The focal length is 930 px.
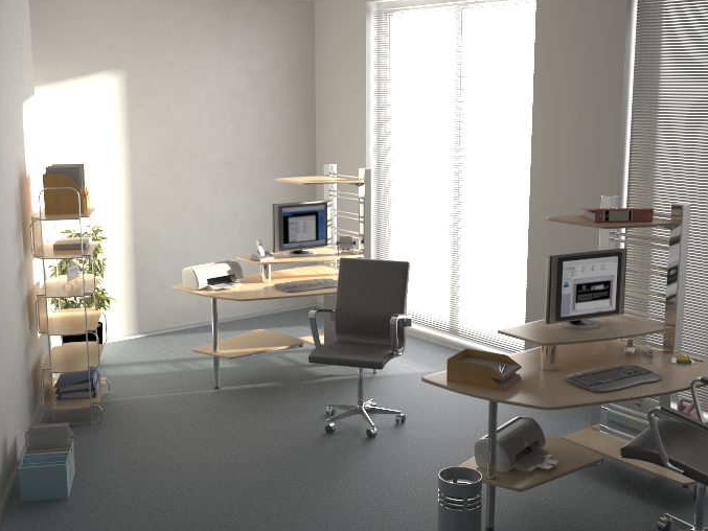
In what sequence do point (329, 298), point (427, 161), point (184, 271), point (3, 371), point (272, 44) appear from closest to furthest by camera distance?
point (3, 371), point (184, 271), point (329, 298), point (427, 161), point (272, 44)

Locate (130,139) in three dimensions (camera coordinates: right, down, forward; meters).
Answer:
(-1.92, -1.08, 7.95)

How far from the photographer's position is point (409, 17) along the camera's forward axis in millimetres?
8098

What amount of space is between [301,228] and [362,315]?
128 cm

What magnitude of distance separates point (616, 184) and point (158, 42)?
4.08m

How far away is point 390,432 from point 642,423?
5.34ft

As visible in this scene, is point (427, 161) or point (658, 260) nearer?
point (658, 260)

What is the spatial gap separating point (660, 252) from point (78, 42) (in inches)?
190

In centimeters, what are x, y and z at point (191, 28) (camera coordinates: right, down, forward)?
(-142, -208, 814)

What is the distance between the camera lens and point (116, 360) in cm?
757

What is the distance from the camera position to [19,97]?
598 centimetres

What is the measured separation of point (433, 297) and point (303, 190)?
1.79m

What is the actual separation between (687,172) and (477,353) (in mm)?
2187

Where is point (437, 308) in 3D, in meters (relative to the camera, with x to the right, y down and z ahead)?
(0.73, 0.38, 8.07)

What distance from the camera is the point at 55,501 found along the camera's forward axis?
16.4ft

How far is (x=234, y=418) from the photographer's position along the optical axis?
20.4ft

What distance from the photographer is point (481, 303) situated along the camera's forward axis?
764 centimetres

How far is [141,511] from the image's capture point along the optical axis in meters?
4.88

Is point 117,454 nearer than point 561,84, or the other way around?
point 117,454

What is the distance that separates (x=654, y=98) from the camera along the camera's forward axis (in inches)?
241

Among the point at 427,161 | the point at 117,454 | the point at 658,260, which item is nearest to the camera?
the point at 117,454

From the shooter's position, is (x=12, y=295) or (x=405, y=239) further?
(x=405, y=239)

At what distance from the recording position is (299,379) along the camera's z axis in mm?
7044
